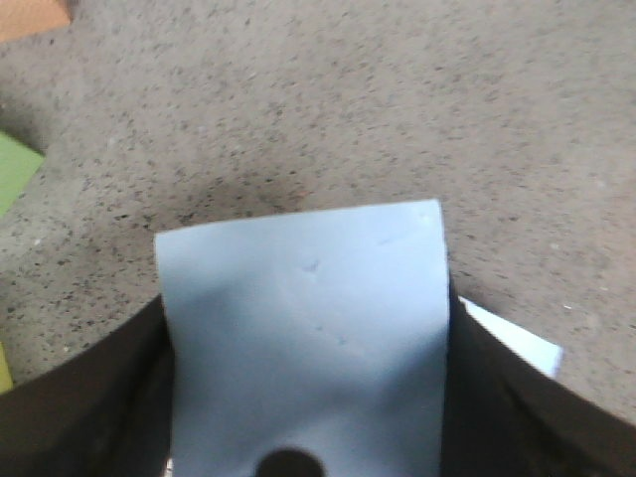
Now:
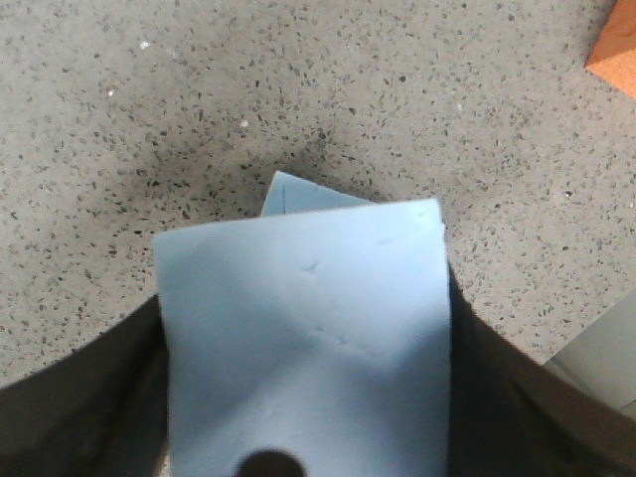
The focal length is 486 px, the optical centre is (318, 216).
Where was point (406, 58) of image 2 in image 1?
[518, 203]
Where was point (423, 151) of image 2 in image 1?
[525, 277]
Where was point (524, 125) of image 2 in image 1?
[605, 268]
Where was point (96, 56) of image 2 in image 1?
[292, 172]
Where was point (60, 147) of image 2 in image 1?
hidden
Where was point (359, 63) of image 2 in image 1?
[482, 202]
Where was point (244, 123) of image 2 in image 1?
hidden
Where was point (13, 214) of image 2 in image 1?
hidden
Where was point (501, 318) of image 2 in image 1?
hidden
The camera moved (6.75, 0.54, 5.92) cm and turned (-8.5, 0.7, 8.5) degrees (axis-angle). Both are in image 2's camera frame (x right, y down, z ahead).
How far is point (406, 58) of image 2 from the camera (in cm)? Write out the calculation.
Match in image 1: (518, 203)
Lens distortion: small
Corrected for the turn = (518, 203) rotated by (8.5, -0.7, -8.5) degrees = (505, 101)
Shift in x = 505 - 406 = 99 px
Pixels from centre = 505 - 318 = 187 px
Depth = (focal length × move right - pixels from centre × move ahead) / shift = (486 × 6.75 - 187 × 5.92) / 99 = (3280.5 - 1107.04) / 99 = 2173.46 / 99 = 22.0 cm
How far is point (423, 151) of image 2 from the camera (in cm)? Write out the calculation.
Match in image 1: (525, 277)
Lens distortion: small
Corrected for the turn = (525, 277) rotated by (8.5, -0.7, -8.5) degrees = (519, 174)
Shift in x = 519 - 423 = 96 px
Pixels from centre = 519 - 318 = 201 px
Depth = (focal length × move right - pixels from centre × move ahead) / shift = (486 × 6.75 - 201 × 5.92) / 96 = (3280.5 - 1189.92) / 96 = 2090.58 / 96 = 21.8 cm
